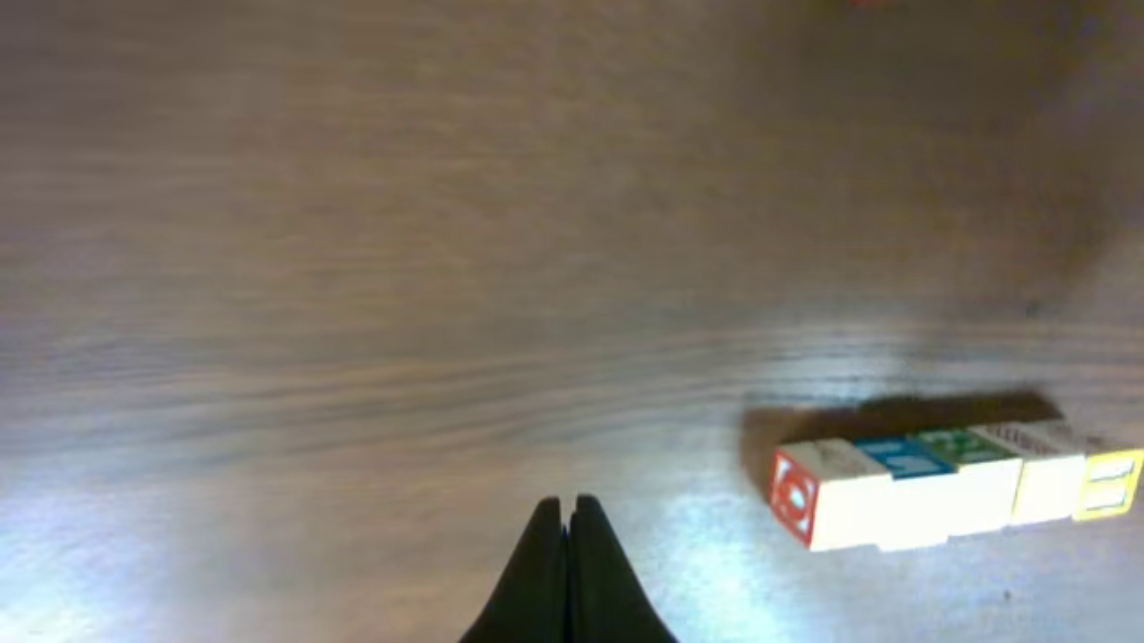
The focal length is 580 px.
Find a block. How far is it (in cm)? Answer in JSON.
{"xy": [832, 483], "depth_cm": 20.7}
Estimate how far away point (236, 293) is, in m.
0.176
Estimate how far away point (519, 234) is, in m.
0.190
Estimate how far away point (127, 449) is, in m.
0.180
